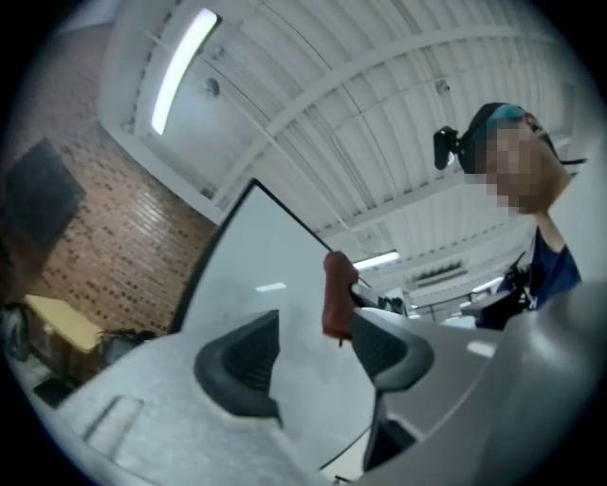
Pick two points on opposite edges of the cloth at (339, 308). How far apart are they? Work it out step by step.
Actual size: about 14.7 cm
Endpoints: (338, 340), (341, 252)
Apparent size = sqrt((341 - 338)^2 + (340 - 252)^2) = 88 px
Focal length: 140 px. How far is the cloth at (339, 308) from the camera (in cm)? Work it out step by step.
Distance from the camera = focal length * actual size / apparent size = 140 * 14.7 / 88 = 23.4 cm
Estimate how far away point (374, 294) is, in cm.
25.0
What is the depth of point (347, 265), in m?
0.262
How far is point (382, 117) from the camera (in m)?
1.014
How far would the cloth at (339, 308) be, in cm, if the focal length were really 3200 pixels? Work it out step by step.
Distance from the camera = focal length * actual size / apparent size = 3200 * 14.7 / 88 = 534.5 cm
